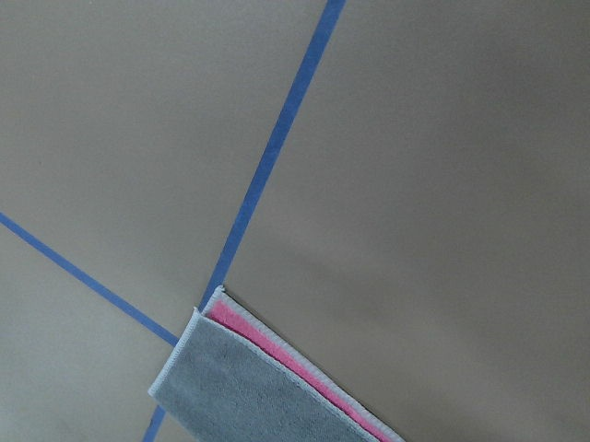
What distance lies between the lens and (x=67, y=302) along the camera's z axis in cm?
38.4

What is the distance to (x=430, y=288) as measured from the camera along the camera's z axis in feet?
0.862

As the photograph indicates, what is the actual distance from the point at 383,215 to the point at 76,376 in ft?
1.094

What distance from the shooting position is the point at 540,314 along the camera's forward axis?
243 millimetres

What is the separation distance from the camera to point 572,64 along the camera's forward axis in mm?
212

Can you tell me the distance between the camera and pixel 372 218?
0.266 m

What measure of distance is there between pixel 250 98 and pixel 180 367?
225mm

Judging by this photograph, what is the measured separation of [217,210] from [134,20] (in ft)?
0.471

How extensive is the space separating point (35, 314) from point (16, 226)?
0.087 metres

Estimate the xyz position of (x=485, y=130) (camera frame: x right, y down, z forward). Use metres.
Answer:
(0.104, -0.049, 0.233)

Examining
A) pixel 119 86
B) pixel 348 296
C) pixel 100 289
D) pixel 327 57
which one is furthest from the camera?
pixel 100 289

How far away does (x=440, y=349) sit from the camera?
269 mm

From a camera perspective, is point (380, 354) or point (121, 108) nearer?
point (380, 354)

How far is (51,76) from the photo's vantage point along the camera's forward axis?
0.333 m

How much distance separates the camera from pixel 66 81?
1.076 feet

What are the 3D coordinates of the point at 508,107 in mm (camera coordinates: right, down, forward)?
(114, -60, 226)

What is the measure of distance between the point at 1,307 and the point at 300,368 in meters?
0.317

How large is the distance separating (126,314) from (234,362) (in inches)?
4.15

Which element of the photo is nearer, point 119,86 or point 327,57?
point 327,57

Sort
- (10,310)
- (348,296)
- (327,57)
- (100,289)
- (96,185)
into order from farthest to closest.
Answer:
(10,310) → (100,289) → (96,185) → (348,296) → (327,57)

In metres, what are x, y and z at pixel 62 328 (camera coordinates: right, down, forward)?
(-0.217, 0.101, 0.395)

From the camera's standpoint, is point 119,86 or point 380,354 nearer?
point 380,354

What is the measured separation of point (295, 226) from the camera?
28.6 centimetres
